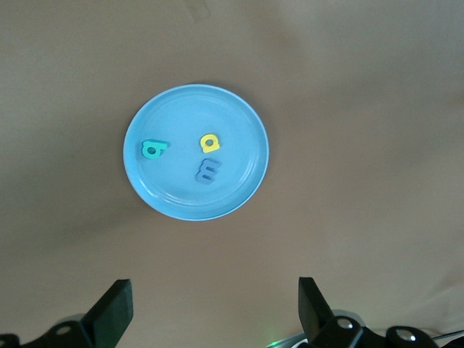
The along-axis distance from the fingertips to the blue plate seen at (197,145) works out to 24.6 centimeters.
The vertical component of the blue plate's offset from the gripper axis, in the wrist image, is 8.6 centimeters up.
The side-to-side move that centers the gripper on the blue plate is 4.3 centimeters to the left.
